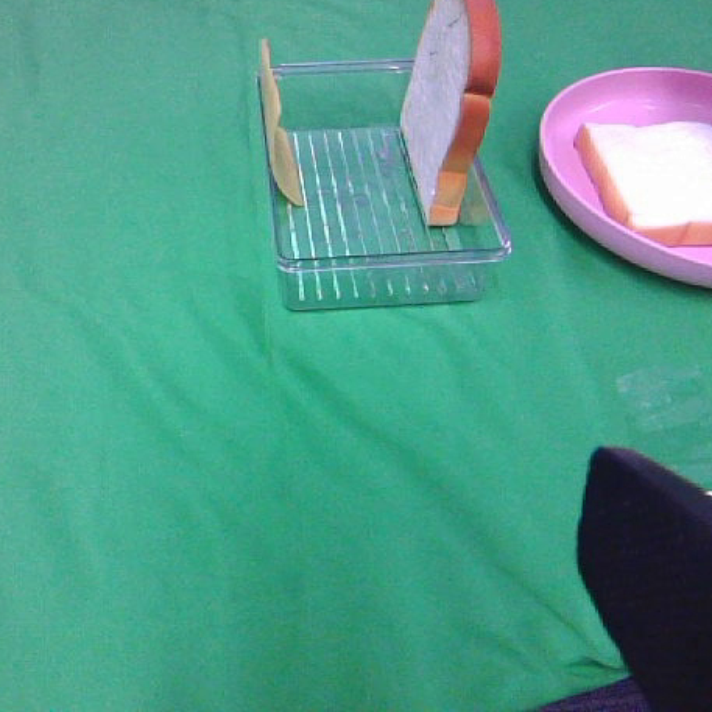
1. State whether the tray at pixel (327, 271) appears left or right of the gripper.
right
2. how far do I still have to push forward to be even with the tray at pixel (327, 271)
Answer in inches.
12.5
